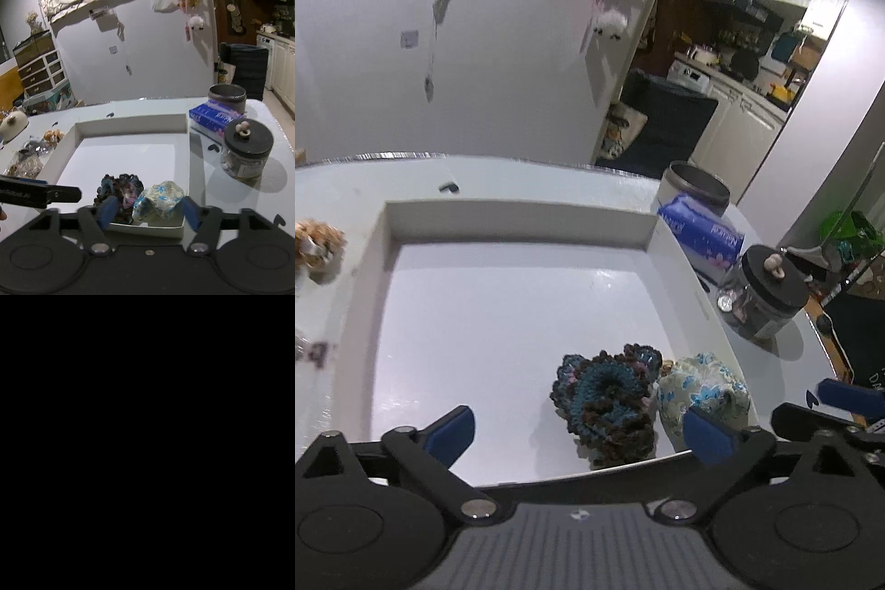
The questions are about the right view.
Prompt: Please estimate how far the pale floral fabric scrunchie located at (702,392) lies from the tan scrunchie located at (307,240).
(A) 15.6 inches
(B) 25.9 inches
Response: A

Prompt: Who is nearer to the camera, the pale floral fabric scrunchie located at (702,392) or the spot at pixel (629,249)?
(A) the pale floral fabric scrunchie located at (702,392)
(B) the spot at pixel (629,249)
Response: A

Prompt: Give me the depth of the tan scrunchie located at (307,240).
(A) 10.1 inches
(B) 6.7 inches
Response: A

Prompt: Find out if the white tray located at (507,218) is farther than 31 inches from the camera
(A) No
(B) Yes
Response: A

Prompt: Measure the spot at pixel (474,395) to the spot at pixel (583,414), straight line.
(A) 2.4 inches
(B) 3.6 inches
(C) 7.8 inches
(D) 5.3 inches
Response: B

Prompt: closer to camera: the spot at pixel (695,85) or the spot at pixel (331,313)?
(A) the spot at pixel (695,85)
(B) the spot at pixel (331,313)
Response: B

